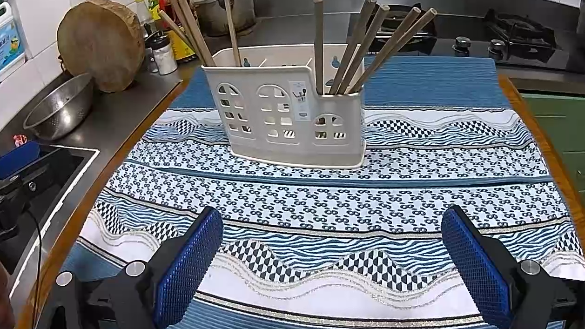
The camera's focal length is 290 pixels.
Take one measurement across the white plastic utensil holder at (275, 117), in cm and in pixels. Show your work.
Real size: about 15.6 cm
Edges: (281, 45), (285, 164)
Size in pixels = sqrt((285 - 281)^2 + (164 - 45)^2) = 119 px
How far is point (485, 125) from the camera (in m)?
0.400
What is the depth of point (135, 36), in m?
0.601
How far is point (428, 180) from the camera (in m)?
0.330
